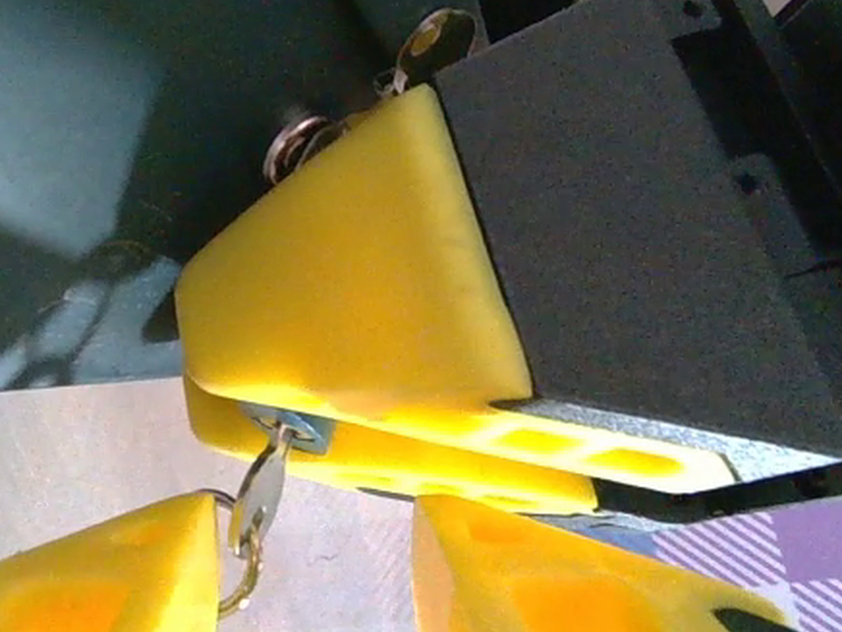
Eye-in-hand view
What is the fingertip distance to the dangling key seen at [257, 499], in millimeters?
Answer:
11 millimeters
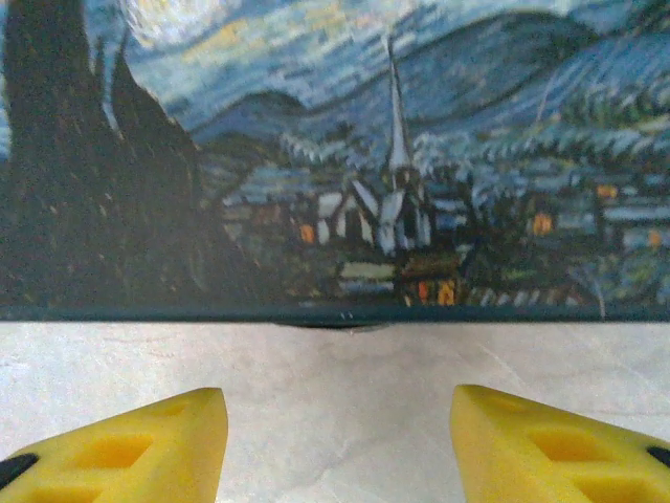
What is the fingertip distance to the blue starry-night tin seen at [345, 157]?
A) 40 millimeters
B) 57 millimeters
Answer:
B
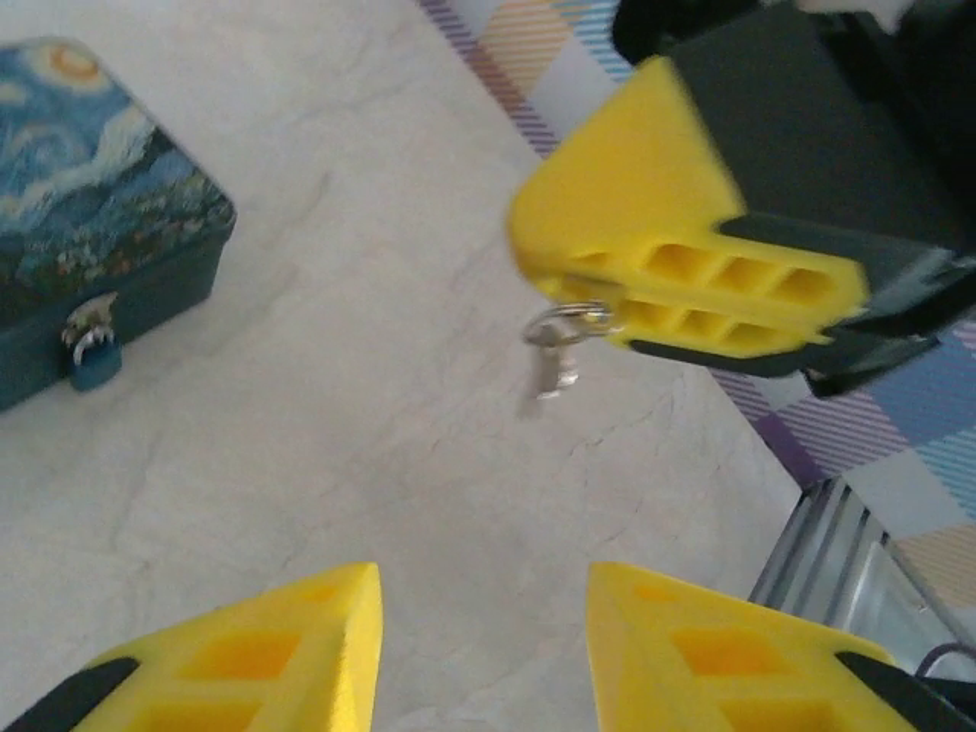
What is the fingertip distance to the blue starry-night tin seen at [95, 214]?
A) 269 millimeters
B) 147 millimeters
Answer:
A
